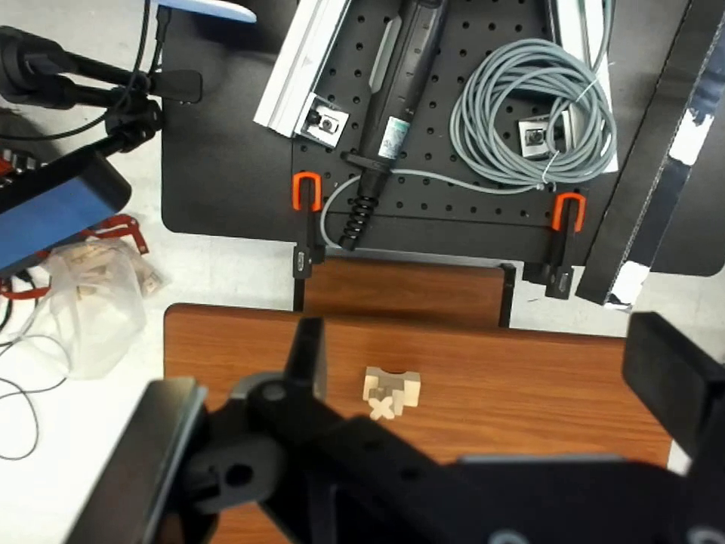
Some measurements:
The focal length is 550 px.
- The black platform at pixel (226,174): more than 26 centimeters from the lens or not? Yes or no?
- Yes
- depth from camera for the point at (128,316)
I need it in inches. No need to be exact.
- 53 inches
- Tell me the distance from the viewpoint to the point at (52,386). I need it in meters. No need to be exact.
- 1.54 meters
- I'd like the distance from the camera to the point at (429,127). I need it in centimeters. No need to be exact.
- 55 centimeters
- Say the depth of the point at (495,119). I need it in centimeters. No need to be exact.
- 54 centimeters
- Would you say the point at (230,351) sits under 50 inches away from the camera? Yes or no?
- Yes
